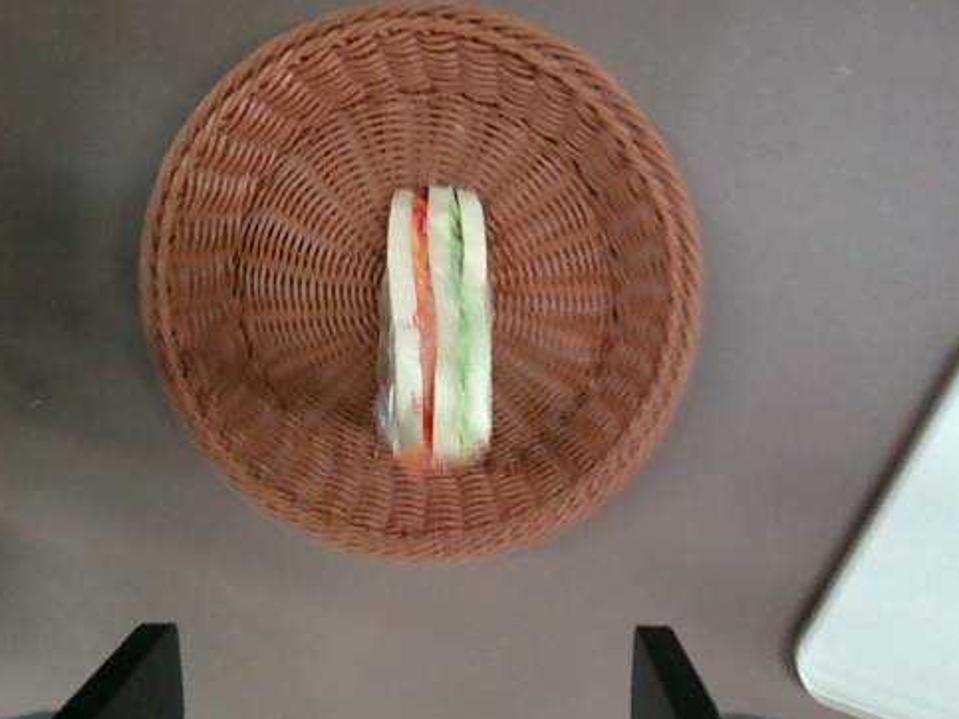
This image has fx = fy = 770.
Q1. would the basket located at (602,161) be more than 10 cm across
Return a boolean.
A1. true

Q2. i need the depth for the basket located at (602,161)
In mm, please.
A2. ~399 mm

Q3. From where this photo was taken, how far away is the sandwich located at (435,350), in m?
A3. ~0.365 m

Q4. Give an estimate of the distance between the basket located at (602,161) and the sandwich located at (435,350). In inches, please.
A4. ~5.3 in

